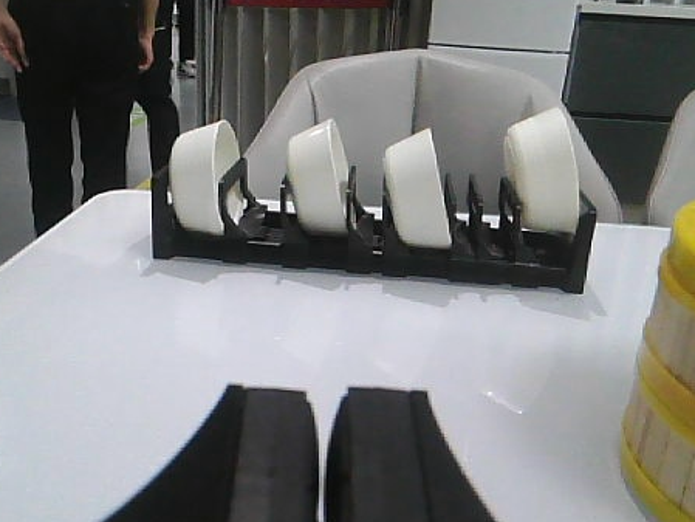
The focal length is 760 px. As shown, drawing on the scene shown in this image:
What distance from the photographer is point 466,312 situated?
2.141ft

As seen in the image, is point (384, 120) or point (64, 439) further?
point (384, 120)

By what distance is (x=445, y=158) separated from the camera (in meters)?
1.05

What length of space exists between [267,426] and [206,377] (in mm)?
431

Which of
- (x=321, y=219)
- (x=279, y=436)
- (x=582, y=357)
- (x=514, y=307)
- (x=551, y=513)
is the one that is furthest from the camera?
(x=321, y=219)

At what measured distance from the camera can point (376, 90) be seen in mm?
1053

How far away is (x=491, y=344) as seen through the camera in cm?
59.9

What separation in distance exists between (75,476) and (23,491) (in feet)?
0.09

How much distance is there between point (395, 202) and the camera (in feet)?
2.26

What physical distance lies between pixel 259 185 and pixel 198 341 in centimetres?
41.8

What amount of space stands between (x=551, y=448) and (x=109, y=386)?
0.29 m

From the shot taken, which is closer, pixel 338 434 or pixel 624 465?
pixel 338 434

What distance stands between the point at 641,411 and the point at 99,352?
36.1cm

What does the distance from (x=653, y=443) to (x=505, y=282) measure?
30.6cm

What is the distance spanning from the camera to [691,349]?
1.256ft

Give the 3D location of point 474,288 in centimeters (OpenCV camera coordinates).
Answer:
(11.7, 2.6, 70.1)

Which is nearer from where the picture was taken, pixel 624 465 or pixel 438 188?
pixel 624 465

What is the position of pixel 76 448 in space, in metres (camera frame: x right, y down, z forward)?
(-0.157, 0.108, 0.436)

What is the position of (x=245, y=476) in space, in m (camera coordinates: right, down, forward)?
(-0.012, 0.026, 0.091)

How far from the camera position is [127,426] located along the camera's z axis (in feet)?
1.51

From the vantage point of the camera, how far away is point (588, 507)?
0.42m

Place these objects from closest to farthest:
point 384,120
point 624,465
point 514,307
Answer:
point 624,465 → point 514,307 → point 384,120

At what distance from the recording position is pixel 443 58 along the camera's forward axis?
1.07m
